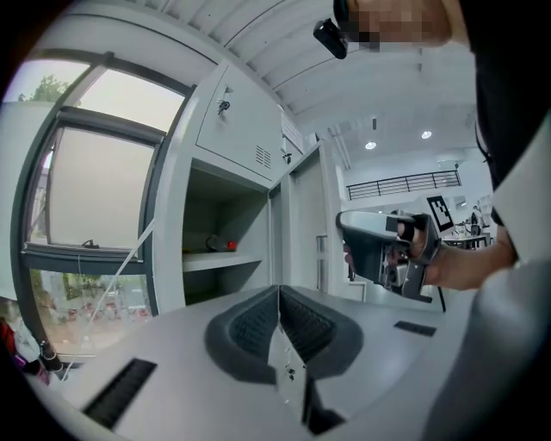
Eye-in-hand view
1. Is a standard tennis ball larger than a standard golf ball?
Yes, a standard tennis ball is larger than a standard golf ball.
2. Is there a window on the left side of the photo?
Yes, there is a window on the left side.
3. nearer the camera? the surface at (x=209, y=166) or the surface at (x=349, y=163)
the surface at (x=209, y=166)
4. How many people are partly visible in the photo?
One person
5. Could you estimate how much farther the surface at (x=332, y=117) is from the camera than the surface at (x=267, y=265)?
approximately 887 millimetres
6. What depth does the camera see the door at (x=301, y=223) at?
approximately 235 millimetres
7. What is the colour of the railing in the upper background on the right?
Black
